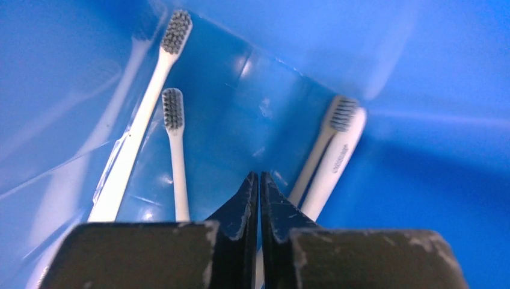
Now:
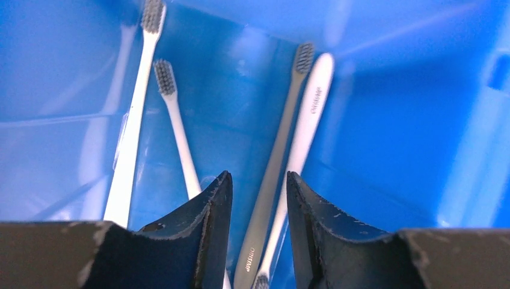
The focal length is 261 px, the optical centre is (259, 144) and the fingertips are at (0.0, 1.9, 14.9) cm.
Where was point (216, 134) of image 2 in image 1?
[220, 176]
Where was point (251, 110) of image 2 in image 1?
[265, 156]
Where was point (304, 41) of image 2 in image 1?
[343, 92]
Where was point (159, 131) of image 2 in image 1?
[156, 165]
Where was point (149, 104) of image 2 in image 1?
[150, 134]
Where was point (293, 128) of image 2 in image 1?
[309, 183]
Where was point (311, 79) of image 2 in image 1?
[340, 134]
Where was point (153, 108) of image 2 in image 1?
[154, 138]
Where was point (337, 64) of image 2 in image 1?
[368, 122]
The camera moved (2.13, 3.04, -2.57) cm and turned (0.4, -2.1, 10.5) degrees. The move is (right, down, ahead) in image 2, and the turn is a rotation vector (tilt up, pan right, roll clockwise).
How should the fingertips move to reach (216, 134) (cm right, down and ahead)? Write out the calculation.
Same point in image 1: (220, 176)
Lens distortion: small
Corrected for the turn = (220, 176) rotated by (-0.4, 2.1, -10.5) degrees = (236, 183)
Disparity in y = 183 - 134 = 49 px
Pixels from centre = 183 - 144 = 39 px
Depth = (focal length * move down - pixels from centre * move ahead) / disparity = (261 * 3.04 - 39 * (-2.57)) / 49 = (793.44 - (-100.23)) / 49 = 893.67 / 49 = 18.2 cm
Right of the camera = (x - centre x) * depth / focal length = (216 - 259) * 18.2 / 261 = -3.0 cm
Down from the camera = (y - centre y) * depth / focal length = (134 - 144) * 18.2 / 261 = -0.7 cm
Offset = (right, down, depth) - fingertips = (-3.0, -0.7, 18.2) - (0.0, 1.9, 14.9) = (-3.0, -2.6, 3.3) cm
Is that point where the fingertips would close? no
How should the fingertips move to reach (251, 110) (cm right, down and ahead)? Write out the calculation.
Same point in image 1: (265, 156)
Lens distortion: small
Corrected for the turn = (265, 156) rotated by (-0.4, 2.1, -10.5) degrees = (277, 156)
Disparity in y = 156 - 110 = 46 px
Pixels from centre = 156 - 144 = 12 px
Depth = (focal length * move down - pixels from centre * move ahead) / disparity = (261 * 3.04 - 12 * (-2.57)) / 46 = (793.44 - (-30.84)) / 46 = 824.28 / 46 = 17.9 cm
Right of the camera = (x - centre x) * depth / focal length = (251 - 259) * 17.9 / 261 = -0.5 cm
Down from the camera = (y - centre y) * depth / focal length = (110 - 144) * 17.9 / 261 = -2.3 cm
Offset = (right, down, depth) - fingertips = (-0.5, -2.3, 17.9) - (0.0, 1.9, 14.9) = (-0.5, -4.2, 3.0) cm
Is that point where the fingertips would close? no
